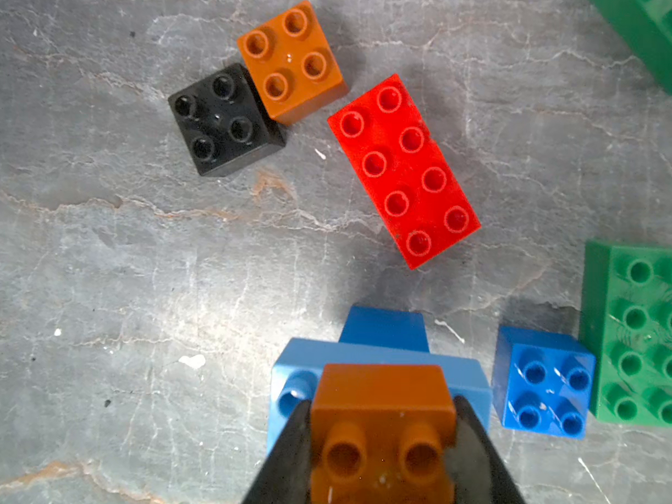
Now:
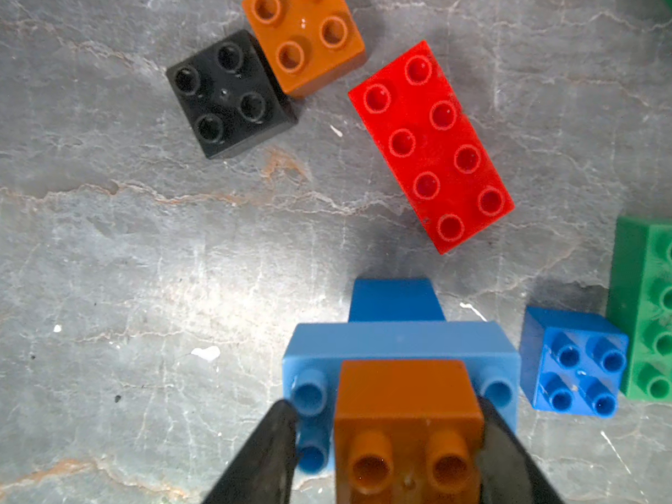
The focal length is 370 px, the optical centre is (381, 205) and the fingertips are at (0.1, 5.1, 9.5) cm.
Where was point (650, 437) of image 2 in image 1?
[629, 466]
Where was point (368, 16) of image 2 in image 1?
[351, 52]
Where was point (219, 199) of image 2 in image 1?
[211, 214]
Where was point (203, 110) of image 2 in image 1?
[198, 132]
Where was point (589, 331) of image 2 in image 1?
[556, 350]
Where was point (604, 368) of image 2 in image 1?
[570, 386]
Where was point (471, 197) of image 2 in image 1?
[438, 215]
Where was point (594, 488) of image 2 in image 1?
out of view
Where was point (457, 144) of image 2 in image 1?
[425, 166]
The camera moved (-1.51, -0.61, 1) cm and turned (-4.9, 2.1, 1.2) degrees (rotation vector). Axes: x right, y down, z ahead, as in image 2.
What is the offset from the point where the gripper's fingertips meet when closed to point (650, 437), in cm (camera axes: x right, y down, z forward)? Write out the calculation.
In image 1: (629, 466)
Lens distortion: small
Corrected for the turn = (629, 466) rotated by (4.9, -2.1, -1.2) degrees = (602, 411)
Disparity in x = 602 - 650 = -48 px
Pixels from centre = 602 - 381 = 221 px
Depth = (focal length * move right - pixels from centre * move ahead) / disparity = (370 * (-1.51) - 221 * 1) / (-48) = (-558.7 - 221) / (-48) = -779.7 / (-48) = 16.2 cm
Right of the camera: about 11.8 cm
Down from the camera: about 9.5 cm
Offset = (right, down, depth) - fingertips = (11.8, 9.5, 16.2) - (0.1, 5.1, 9.5) = (11.7, 4.4, 6.7) cm
Would the fingertips close on that exact spot? no
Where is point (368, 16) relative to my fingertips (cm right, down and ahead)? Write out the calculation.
In image 1: (351, 52)
Lens distortion: small
Corrected for the turn = (351, 52) rotated by (4.9, -2.1, -1.2) degrees = (332, 14)
Disparity in x = 332 - 368 = -36 px
Pixels from centre = 332 - 381 = -49 px
Depth = (focal length * move right - pixels from centre * move ahead) / disparity = (370 * (-1.51) - (-49) * 1) / (-36) = (-558.7 - (-49)) / (-36) = -509.7 / (-36) = 14.2 cm
Right of the camera: about -0.5 cm
Down from the camera: about -6.8 cm
Offset = (right, down, depth) - fingertips = (-0.5, -6.8, 14.2) - (0.1, 5.1, 9.5) = (-0.6, -11.9, 4.7) cm
Would the fingertips close on that exact spot? no
